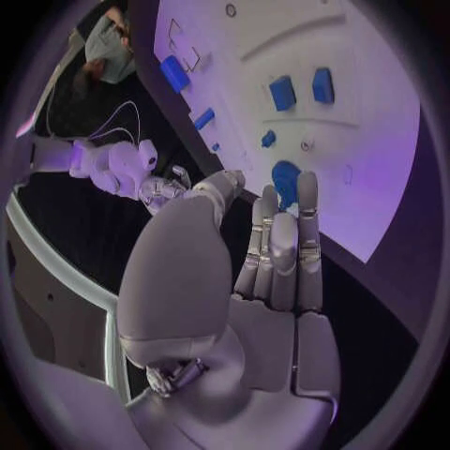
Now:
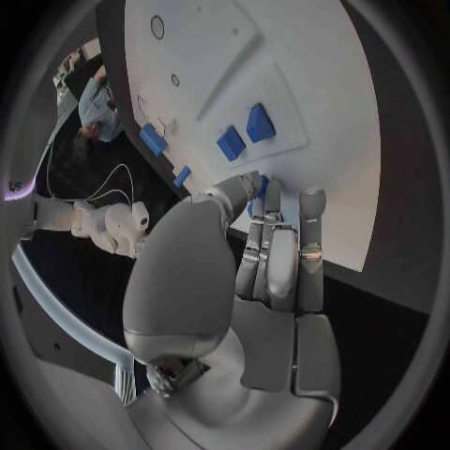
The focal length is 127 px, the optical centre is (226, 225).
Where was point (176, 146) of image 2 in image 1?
[202, 85]
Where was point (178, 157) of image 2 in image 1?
[201, 98]
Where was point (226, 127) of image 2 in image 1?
[281, 75]
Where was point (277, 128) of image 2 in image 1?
[336, 98]
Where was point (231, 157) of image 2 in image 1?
[281, 106]
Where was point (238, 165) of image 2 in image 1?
[279, 119]
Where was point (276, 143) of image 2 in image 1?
[331, 112]
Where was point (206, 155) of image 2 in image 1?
[241, 100]
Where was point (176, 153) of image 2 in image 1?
[200, 93]
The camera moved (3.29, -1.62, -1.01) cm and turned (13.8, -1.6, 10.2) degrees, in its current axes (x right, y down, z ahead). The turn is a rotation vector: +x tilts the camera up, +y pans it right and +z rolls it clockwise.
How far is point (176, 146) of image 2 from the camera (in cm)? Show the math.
Same point in image 1: (202, 85)
Lens distortion: too large to triangulate
Estimated depth: about 22.2 cm
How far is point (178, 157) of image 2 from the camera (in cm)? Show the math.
Same point in image 1: (201, 98)
Lens distortion: too large to triangulate
Estimated depth: about 25.4 cm
